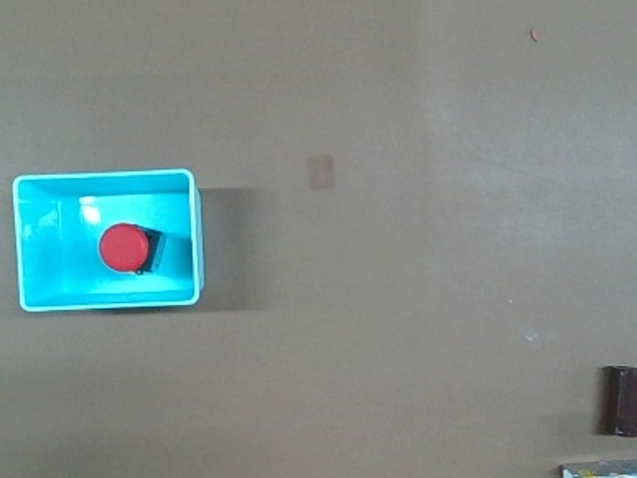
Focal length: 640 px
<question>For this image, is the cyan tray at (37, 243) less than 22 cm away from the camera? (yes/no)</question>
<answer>no</answer>
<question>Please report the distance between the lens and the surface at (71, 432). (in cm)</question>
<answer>57.2</answer>
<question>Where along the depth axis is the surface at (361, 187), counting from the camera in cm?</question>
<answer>58.6</answer>
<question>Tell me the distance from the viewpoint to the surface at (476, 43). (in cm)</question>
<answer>59.2</answer>
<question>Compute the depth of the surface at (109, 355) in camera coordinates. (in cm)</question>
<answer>57.6</answer>
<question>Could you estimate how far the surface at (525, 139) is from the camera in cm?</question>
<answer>59.0</answer>
